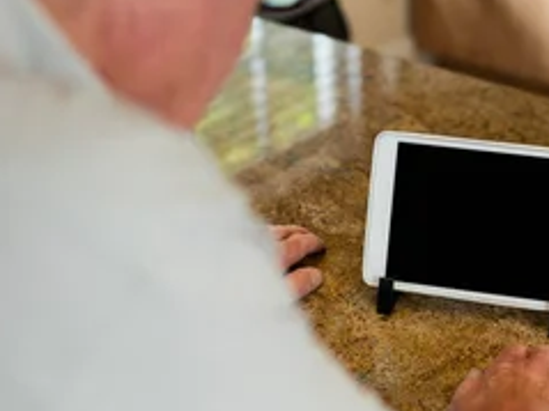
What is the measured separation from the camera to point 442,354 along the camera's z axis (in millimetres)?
1121

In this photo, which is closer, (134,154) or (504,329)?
(134,154)

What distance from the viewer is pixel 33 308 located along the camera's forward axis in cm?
65

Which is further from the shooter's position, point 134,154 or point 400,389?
point 400,389

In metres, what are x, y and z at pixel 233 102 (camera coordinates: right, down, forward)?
(-0.05, -0.13, 1.65)

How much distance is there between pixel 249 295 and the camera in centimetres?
69

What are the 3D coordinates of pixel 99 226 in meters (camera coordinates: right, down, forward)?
(-0.09, 0.01, 0.65)

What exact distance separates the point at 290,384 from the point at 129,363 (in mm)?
87

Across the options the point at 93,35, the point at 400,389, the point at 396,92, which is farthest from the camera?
the point at 396,92

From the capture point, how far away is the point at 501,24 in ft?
11.9

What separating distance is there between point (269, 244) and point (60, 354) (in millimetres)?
153

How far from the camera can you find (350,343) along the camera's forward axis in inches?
45.2

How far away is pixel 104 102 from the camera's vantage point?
72 centimetres

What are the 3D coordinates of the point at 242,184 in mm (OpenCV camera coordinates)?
(-35, -23, 1439)

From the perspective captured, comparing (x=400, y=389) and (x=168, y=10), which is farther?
(x=400, y=389)

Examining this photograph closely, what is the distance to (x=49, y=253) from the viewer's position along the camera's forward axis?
0.65 metres

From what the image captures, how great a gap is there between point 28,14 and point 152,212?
159 millimetres

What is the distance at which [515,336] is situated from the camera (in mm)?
1136

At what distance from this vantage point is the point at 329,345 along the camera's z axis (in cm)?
115

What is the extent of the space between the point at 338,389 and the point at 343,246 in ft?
1.95

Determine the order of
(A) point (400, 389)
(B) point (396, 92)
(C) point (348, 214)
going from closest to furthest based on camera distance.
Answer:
(A) point (400, 389), (C) point (348, 214), (B) point (396, 92)

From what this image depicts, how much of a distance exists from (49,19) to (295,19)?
1.63 m

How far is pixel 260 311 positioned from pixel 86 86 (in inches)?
7.2
